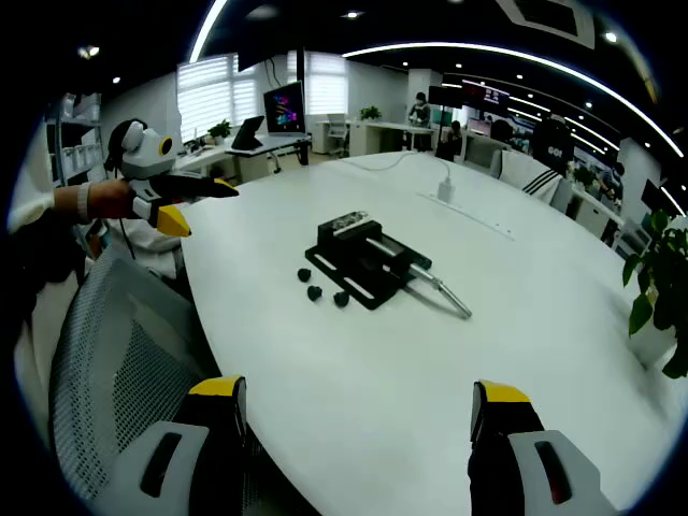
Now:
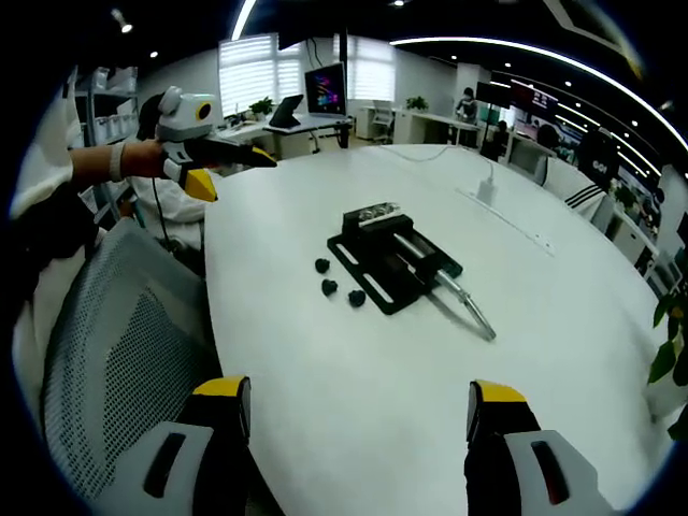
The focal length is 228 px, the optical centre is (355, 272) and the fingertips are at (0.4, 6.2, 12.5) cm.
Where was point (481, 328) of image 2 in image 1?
[456, 309]
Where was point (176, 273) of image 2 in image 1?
[165, 296]
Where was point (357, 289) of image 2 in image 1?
[340, 291]
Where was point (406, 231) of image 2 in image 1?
[376, 235]
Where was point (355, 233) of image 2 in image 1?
[329, 243]
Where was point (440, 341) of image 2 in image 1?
[421, 326]
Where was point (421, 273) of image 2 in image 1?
[395, 270]
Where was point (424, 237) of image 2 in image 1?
[392, 238]
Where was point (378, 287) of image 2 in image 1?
[359, 287]
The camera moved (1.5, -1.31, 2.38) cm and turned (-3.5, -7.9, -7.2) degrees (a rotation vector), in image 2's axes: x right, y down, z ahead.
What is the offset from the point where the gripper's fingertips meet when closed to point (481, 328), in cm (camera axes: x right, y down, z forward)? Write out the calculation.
In image 1: (456, 309)
Lens distortion: too large to triangulate
Depth by eye ≈ 22.7 cm
Right of the camera ≈ 14.3 cm
Down from the camera ≈ 6.4 cm
Offset = (right, down, depth) − fingertips = (14.3, 6.4, 22.7) − (0.4, 6.2, 12.5) = (13.9, 0.2, 10.2) cm
Between the fingers? no
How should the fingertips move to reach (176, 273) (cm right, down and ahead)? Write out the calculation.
In image 1: (165, 296)
Lens distortion: too large to triangulate
Depth by eye ≈ 23.1 cm
Right of the camera ≈ -23.4 cm
Down from the camera ≈ 0.1 cm
Offset = (right, down, depth) − fingertips = (-23.4, 0.1, 23.1) − (0.4, 6.2, 12.5) = (-23.8, -6.1, 10.6) cm
Between the fingers? no
